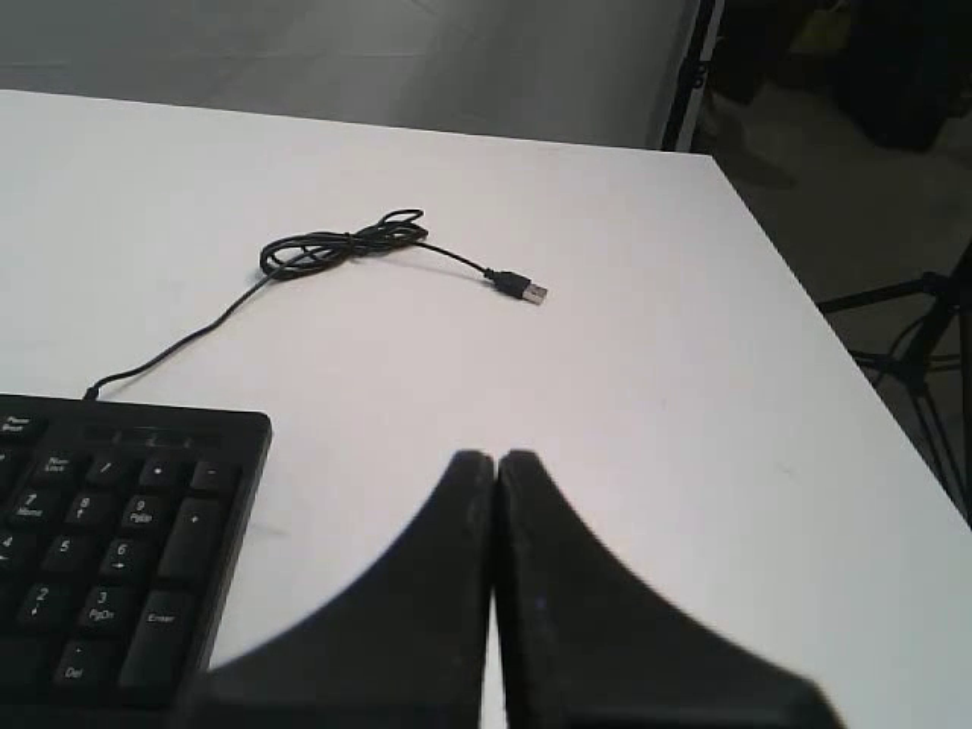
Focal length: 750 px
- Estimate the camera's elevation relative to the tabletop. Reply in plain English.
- It's 26.3 cm up.
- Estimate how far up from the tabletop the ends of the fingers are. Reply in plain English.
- The drop is 16.4 cm.
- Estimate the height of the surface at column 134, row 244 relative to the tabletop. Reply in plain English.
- Its height is 0.0 cm.
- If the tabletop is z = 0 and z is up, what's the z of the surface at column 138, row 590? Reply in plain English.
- It's 2.8 cm up.
